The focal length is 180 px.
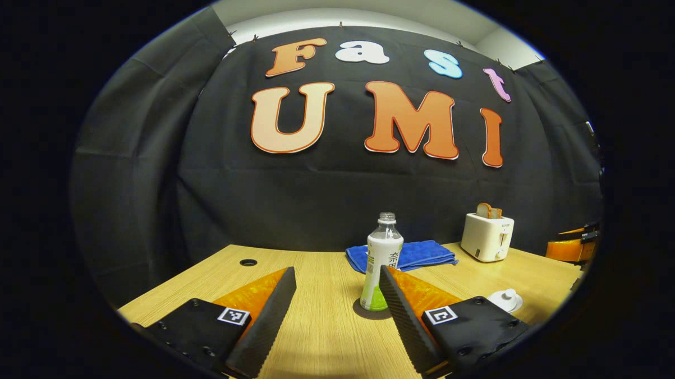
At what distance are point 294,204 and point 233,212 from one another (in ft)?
0.78

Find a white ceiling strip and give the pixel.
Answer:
[369,3]

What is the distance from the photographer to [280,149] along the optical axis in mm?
583

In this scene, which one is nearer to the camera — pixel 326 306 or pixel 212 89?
pixel 326 306

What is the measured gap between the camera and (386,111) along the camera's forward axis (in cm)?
57.4

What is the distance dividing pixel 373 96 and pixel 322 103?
0.634 feet

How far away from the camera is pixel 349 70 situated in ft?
1.94

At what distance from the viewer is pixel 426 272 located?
1.400 feet

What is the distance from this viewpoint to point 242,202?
581 mm

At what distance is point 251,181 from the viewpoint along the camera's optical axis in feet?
1.91

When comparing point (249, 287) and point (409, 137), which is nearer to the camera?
point (249, 287)

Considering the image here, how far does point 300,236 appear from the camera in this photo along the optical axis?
612 millimetres

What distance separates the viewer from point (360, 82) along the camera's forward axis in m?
0.59

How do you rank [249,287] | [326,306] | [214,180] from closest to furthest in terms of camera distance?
[249,287], [326,306], [214,180]

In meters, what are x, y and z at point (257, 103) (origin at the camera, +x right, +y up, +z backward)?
(-0.305, 0.381, -0.571)

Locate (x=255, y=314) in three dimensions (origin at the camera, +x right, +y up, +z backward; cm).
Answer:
(-4.5, -7.7, -6.8)

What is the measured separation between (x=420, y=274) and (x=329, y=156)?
0.51m

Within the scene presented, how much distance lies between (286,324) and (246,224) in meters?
0.46
